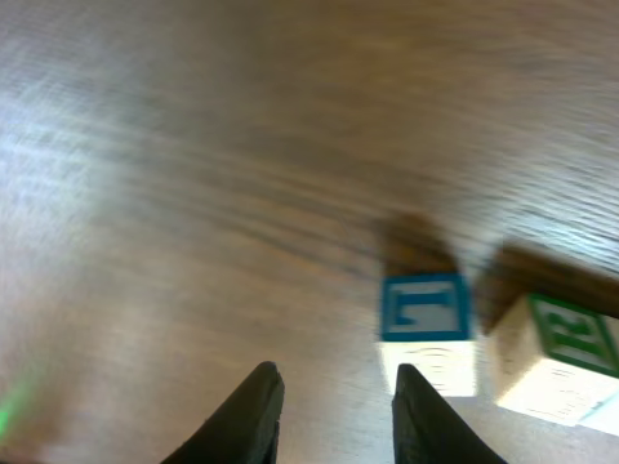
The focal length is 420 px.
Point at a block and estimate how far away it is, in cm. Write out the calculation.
Position in the image: (428, 339)
Opposite edges: (381, 335), (473, 335)
Size in the image = 473 - 381 = 92 px
True size ≈ 2.9 cm
Depth = focal length * true size / size in the image = 420 * 2.9 / 92 = 13.2 cm
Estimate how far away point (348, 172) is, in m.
0.132
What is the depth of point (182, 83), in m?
0.122
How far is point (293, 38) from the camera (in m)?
0.110
